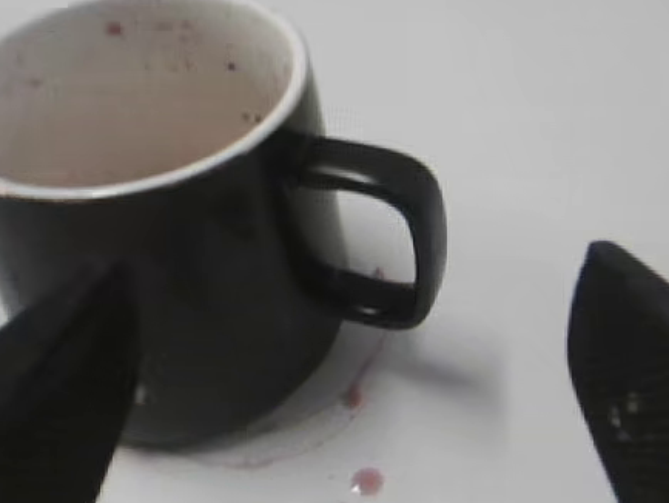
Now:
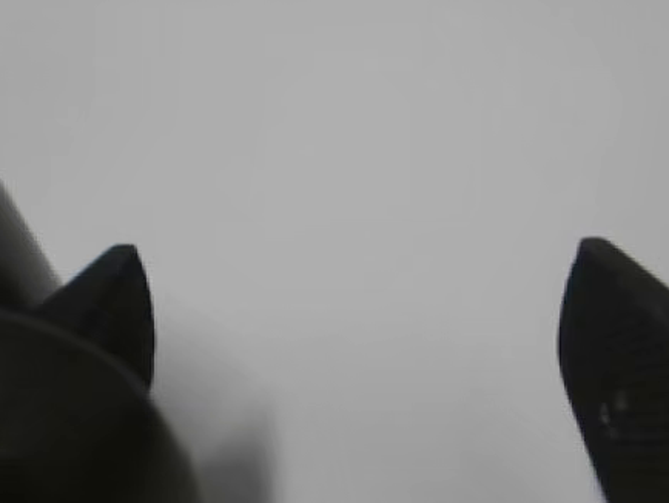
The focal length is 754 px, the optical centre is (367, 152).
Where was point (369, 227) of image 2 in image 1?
[467, 156]
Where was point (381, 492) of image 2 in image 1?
[493, 293]
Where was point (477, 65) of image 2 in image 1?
[528, 53]
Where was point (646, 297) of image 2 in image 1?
on the gripper
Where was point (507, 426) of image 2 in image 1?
[563, 262]
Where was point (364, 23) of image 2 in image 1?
[445, 24]
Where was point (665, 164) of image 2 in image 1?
[658, 118]
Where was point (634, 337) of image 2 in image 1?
on the gripper
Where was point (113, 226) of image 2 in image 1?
hidden
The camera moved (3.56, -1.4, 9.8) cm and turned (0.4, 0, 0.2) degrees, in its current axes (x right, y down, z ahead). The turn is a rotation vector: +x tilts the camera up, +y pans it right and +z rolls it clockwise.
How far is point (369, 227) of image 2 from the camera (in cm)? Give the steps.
In image 1: (467, 156)
Lens distortion: small
Corrected for the turn = (467, 156) rotated by (-0.4, 0, -0.2) degrees = (467, 161)
Disparity in x = 467 - 369 = 98 px
Pixels from centre = 467 - 367 = 100 px
Depth = (focal length * move right - pixels from centre * move ahead) / disparity = (754 * 3.56 - 100 * 9.8) / 98 = (2684.24 - 980) / 98 = 1704.24 / 98 = 17.4 cm
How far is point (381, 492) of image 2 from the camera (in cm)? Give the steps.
In image 1: (493, 293)
Lens distortion: small
Corrected for the turn = (493, 293) rotated by (-0.4, 0, -0.2) degrees = (494, 298)
Disparity in y = 298 - 492 = -194 px
Pixels from centre = 298 - 152 = 146 px
Depth = (focal length * move down - pixels from centre * move ahead) / disparity = (754 * (-1.4) - 146 * 9.8) / (-194) = (-1055.6 - 1430.8) / (-194) = -2486.4 / (-194) = 12.8 cm
